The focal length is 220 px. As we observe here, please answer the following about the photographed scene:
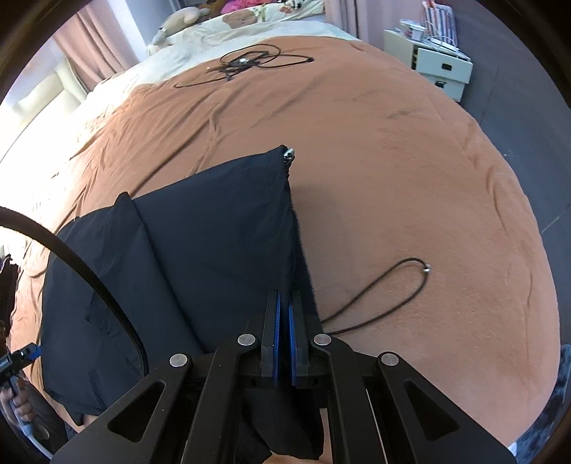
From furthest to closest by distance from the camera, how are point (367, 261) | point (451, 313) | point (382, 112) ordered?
point (382, 112)
point (367, 261)
point (451, 313)

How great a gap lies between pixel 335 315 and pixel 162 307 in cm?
13.4

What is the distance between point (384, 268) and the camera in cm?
17.8

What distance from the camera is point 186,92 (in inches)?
15.19

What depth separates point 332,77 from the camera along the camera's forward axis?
32.0 centimetres

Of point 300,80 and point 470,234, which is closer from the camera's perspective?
point 470,234

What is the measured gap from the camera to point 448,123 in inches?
9.30

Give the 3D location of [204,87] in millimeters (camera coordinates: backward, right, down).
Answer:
(-377, -173, -337)

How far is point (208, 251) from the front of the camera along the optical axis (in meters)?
0.153

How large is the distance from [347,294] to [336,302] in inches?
0.45

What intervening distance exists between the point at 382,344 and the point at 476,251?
0.412 feet

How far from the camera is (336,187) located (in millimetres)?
229

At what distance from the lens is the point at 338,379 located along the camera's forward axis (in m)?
0.057

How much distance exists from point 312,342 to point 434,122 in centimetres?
34.3

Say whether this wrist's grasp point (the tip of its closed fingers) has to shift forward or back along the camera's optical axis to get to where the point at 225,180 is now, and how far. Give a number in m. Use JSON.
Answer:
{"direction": "forward", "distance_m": 0.039}

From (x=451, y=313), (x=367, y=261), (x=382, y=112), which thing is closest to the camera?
(x=451, y=313)

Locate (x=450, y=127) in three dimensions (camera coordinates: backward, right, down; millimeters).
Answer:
(-232, 249, -173)

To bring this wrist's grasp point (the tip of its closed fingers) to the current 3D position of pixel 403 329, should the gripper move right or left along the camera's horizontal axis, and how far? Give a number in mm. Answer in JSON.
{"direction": "right", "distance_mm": 91}

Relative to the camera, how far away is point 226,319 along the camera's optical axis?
0.138 meters

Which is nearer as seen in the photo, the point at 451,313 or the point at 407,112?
the point at 451,313

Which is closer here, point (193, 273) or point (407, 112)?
point (193, 273)

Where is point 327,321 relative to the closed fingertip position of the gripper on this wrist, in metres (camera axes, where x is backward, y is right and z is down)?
(-0.044, 0.034, 0.027)

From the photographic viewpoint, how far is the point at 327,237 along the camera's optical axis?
208 mm

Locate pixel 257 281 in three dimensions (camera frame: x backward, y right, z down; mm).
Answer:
(-141, -17, 24)

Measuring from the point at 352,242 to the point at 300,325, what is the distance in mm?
130

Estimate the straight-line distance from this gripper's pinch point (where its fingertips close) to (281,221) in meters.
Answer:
0.053

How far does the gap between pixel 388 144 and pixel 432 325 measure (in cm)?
20.9
